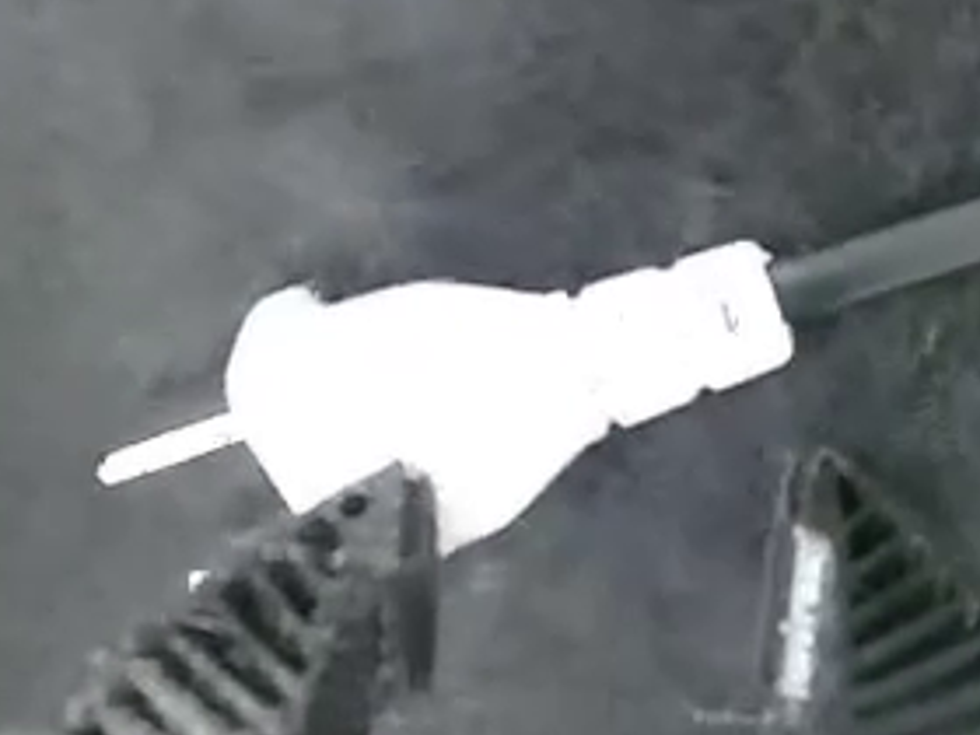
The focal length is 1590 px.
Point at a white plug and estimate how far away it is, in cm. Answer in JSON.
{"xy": [477, 386], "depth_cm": 11.8}
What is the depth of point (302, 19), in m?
0.116
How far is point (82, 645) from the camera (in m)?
0.144
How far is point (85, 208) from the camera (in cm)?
12.5
